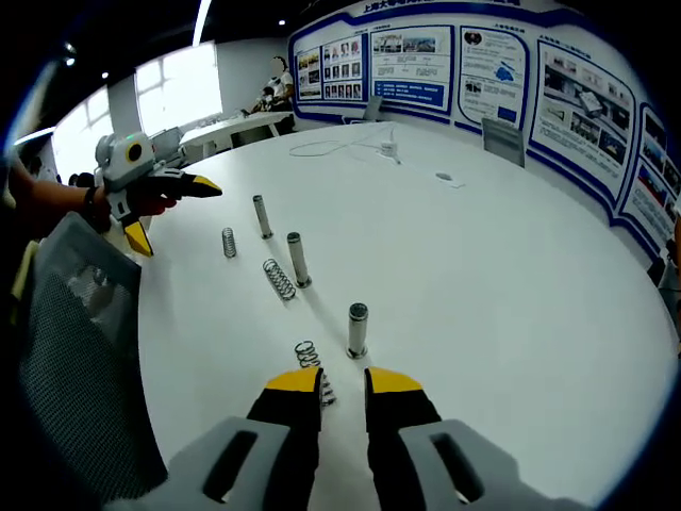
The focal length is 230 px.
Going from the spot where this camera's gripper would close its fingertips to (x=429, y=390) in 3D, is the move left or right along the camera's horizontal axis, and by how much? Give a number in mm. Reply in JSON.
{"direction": "right", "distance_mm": 60}

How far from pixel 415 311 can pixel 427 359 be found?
48 mm

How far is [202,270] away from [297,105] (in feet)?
15.655

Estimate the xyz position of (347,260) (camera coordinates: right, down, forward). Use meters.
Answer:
(0.003, -0.003, 0.248)

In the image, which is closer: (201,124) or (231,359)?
(231,359)

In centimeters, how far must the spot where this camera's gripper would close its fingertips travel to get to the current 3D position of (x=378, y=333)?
6.1

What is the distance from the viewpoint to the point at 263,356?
0.542ft

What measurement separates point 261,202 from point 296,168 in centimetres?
26.8

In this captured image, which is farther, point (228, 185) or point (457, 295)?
point (228, 185)

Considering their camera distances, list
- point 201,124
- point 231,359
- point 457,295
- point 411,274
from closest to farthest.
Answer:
1. point 231,359
2. point 457,295
3. point 411,274
4. point 201,124

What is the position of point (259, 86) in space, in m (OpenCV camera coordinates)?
(-1.641, -3.393, 3.095)

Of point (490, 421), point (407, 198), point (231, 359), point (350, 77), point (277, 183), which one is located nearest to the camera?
point (490, 421)

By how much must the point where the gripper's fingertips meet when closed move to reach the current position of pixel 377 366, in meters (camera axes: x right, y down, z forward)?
(0.021, 0.018, 0.034)

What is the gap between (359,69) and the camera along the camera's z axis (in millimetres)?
2153

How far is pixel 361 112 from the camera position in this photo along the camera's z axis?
2.597 metres

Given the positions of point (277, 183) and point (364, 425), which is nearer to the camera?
point (364, 425)

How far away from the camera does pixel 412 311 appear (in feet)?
0.646

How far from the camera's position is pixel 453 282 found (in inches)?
8.67

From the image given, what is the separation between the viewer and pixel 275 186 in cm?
40.1

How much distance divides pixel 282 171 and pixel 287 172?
18 mm

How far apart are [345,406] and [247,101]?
4765 millimetres

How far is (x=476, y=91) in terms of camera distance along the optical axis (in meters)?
1.301

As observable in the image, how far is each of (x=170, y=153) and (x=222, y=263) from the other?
3262 mm

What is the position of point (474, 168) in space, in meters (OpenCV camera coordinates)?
(0.369, -0.269, 0.522)

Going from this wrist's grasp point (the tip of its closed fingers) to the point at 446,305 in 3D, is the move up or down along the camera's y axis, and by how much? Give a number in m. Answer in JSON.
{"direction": "up", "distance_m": 0.021}

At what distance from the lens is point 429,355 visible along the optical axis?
164mm

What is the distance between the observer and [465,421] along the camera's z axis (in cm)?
11.9
